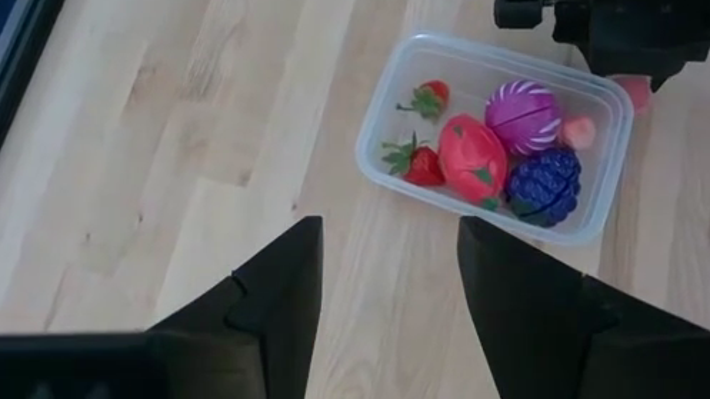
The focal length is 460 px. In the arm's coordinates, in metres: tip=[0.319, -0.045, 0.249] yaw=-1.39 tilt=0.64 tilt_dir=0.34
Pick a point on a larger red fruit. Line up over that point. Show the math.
Larger red fruit: at (470, 150)
Spot straight below the gripper: (405, 277)
Offset right in the image ≈ 0.047 m
Offset up in the image ≈ 0.084 m
Image right, in the arm's axes = (cos(yaw), sin(yaw)) = (cos(-1.39), sin(-1.39)) = (0.180, -0.984)
Image up, in the arm's axes = (-sin(yaw), cos(yaw)) = (0.984, 0.180)
Move = offset right × image right + offset up × image up = 0.047 × (0.180, -0.984) + 0.084 × (0.984, 0.180) = (0.091, -0.031) m
New position = tip + move = (0.319, -0.045) + (0.091, -0.031) = (0.410, -0.076) m
Length of the move = √(0.091² + (-0.031)²) = 0.096 m
Lined up before the move (within 0.02 m)? 0.096 ≥ 0.02, so no
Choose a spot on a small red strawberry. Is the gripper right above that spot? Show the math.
Small red strawberry: at (432, 93)
Spot straight below the gripper: (405, 277)
Offset right in the image ≈ 0.025 m
Offset up in the image ≈ 0.142 m
Image right, in the arm's axes = (cos(yaw), sin(yaw)) = (cos(-1.39), sin(-1.39)) = (0.180, -0.984)
Image up, in the arm's axes = (-sin(yaw), cos(yaw)) = (0.984, 0.180)
Move = offset right × image right + offset up × image up = 0.025 × (0.180, -0.984) + 0.142 × (0.984, 0.180) = (0.144, 0.001) m
New position = tip + move = (0.319, -0.045) + (0.144, 0.001) = (0.463, -0.044) m
Length of the move = √(0.144² + 0.001²) = 0.144 m
Lined up (within 0.02 m)? 0.144 ≥ 0.02, so no
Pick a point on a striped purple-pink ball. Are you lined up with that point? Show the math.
Striped purple-pink ball: at (522, 107)
Spot straight below the gripper: (405, 277)
Offset right in the image ≈ 0.085 m
Offset up in the image ≈ 0.114 m
Image right, in the arm's axes = (cos(yaw), sin(yaw)) = (cos(-1.39), sin(-1.39)) = (0.180, -0.984)
Image up, in the arm's axes = (-sin(yaw), cos(yaw)) = (0.984, 0.180)
Move = offset right × image right + offset up × image up = 0.085 × (0.180, -0.984) + 0.114 × (0.984, 0.180) = (0.127, -0.063) m
New position = tip + move = (0.319, -0.045) + (0.127, -0.063) = (0.446, -0.108) m
Length of the move = √(0.127² + (-0.063)²) = 0.142 m
Lined up (within 0.02 m)? 0.142 ≥ 0.02, so no
